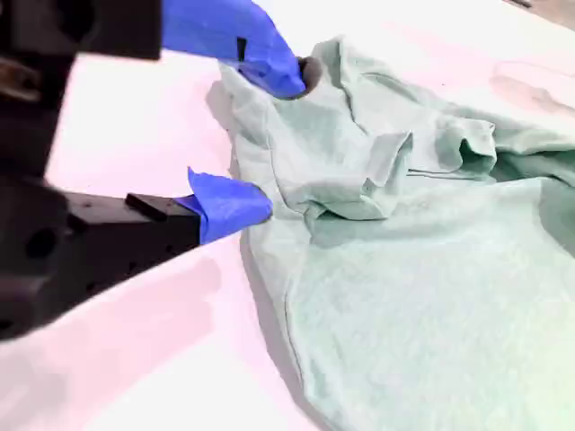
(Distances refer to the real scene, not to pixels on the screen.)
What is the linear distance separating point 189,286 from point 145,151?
0.299 feet

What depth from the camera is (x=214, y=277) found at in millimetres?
157

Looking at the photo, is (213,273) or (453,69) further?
(453,69)

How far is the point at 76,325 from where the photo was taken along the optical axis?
13.5 centimetres

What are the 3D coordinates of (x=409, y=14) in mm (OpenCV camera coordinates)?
(110, -230, 426)

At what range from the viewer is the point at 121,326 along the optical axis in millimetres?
137

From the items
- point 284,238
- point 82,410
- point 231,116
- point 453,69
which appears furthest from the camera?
point 453,69

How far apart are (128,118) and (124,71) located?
0.06 m

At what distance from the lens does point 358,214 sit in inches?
6.55

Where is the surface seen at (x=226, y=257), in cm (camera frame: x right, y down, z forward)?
(-3.4, 2.3, 16.5)

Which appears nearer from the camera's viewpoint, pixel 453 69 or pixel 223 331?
pixel 223 331

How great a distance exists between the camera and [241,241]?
17.2 cm

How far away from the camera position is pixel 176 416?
0.396ft

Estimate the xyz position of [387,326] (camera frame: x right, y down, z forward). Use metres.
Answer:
(0.031, 0.051, 0.151)

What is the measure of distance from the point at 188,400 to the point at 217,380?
1.0 centimetres

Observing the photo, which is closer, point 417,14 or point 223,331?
point 223,331

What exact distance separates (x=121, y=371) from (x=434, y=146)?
19.8 cm

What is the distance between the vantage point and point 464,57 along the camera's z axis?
14.34 inches

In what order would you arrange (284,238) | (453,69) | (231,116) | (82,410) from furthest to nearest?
(453,69) → (231,116) → (284,238) → (82,410)

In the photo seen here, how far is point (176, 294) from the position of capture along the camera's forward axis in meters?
0.15

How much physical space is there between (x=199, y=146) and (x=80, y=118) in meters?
0.07

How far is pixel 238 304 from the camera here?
0.493 ft

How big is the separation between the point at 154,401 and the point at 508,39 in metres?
0.47
